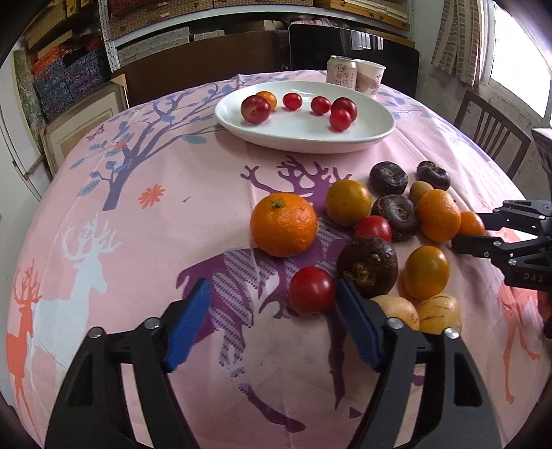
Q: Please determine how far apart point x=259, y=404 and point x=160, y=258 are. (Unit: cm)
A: about 12.8 cm
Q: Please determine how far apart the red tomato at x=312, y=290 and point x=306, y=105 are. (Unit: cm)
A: about 31.6 cm
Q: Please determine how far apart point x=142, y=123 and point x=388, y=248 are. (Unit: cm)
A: about 44.6 cm
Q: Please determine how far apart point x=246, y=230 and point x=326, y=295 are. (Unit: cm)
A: about 8.3 cm
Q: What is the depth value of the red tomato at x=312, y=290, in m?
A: about 0.109 m
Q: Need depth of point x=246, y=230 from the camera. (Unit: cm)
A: about 16.6 cm
